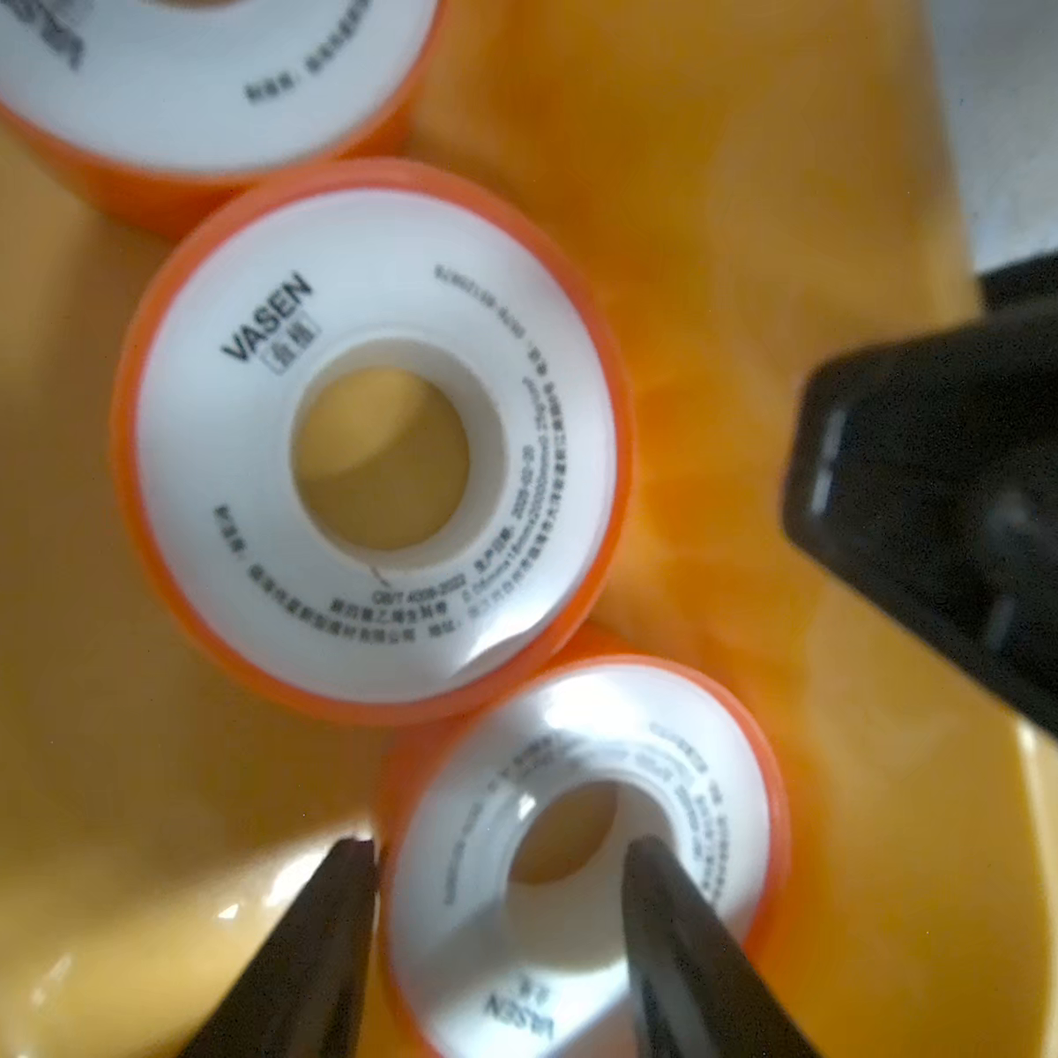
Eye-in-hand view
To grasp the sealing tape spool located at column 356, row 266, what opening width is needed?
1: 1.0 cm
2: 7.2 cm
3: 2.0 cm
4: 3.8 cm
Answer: 2
